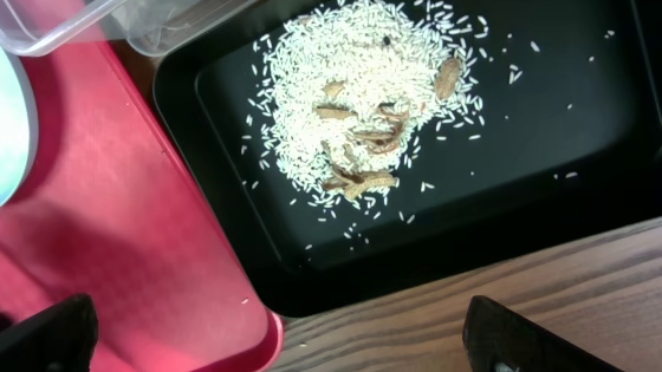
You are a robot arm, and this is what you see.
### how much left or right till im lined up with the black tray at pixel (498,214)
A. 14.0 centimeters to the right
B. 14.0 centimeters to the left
A. 14.0 centimeters to the right

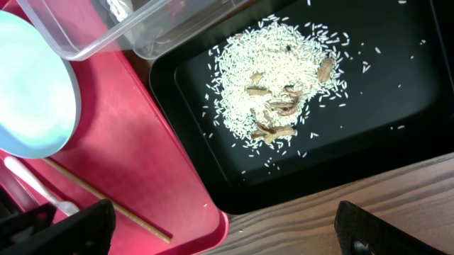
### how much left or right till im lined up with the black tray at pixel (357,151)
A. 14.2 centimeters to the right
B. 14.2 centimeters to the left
A. 14.2 centimeters to the right

